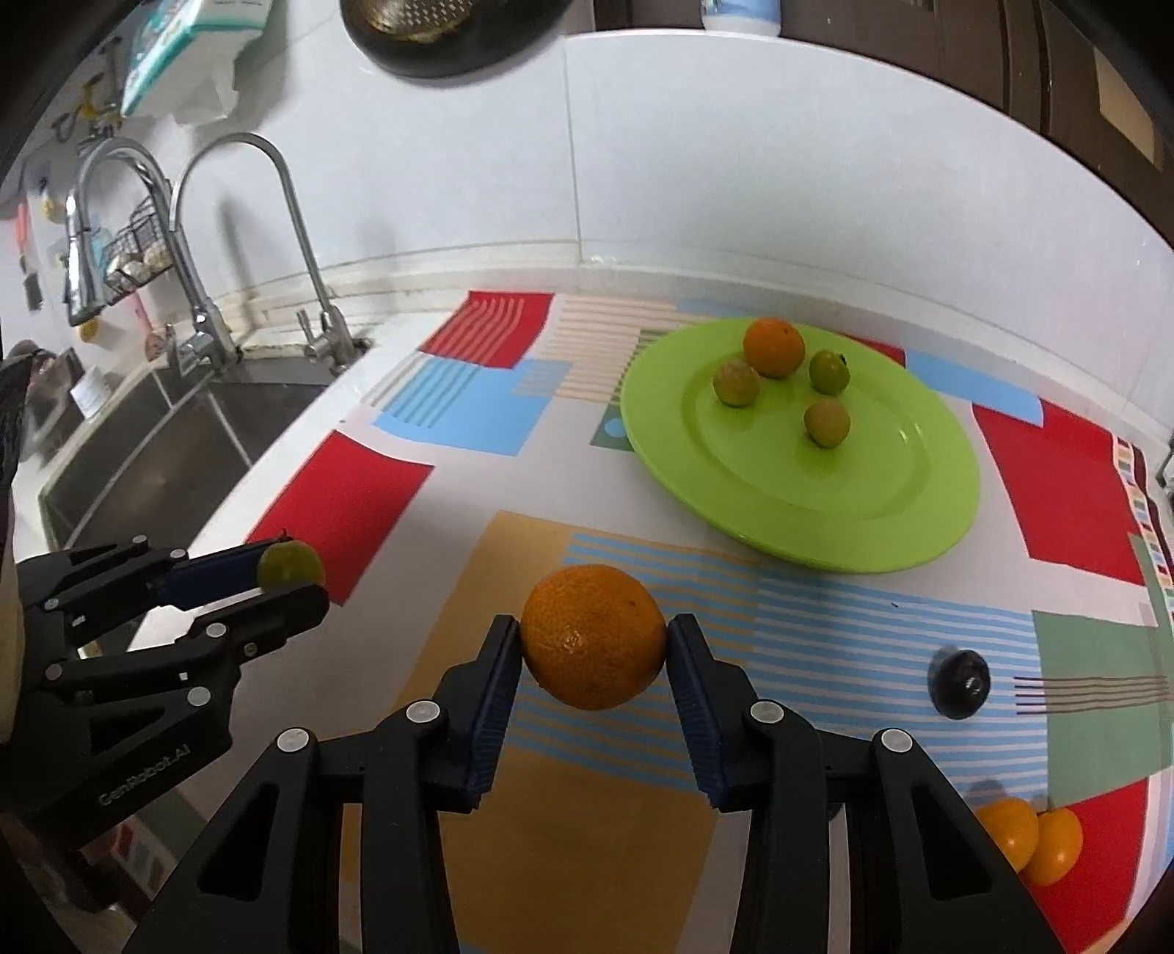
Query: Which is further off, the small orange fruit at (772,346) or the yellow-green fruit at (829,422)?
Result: small orange fruit
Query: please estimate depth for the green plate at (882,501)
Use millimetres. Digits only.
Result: 199
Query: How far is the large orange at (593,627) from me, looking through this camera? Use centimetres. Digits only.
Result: 10
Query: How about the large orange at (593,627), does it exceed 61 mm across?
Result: No.
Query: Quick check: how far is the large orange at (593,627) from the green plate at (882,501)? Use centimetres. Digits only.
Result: 18
